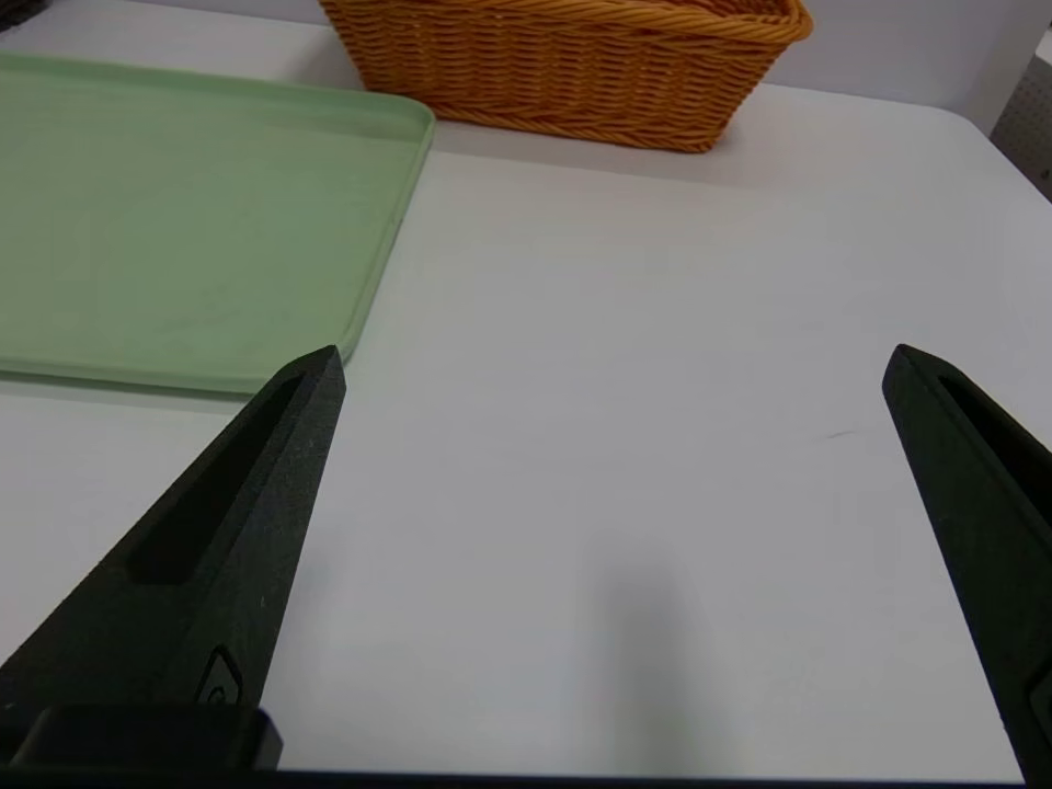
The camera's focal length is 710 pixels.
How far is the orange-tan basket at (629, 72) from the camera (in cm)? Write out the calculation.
Physical span ≈ 24.0 cm
Opposite edges: (361, 76), (762, 76)
Apparent span = 762 − 361 = 401 px
Distance = focal length × physical span / apparent span = 710 × 24.0 / 401 = 42.5 cm
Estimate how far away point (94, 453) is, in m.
0.230
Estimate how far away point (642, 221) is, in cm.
38.3
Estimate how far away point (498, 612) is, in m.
0.205
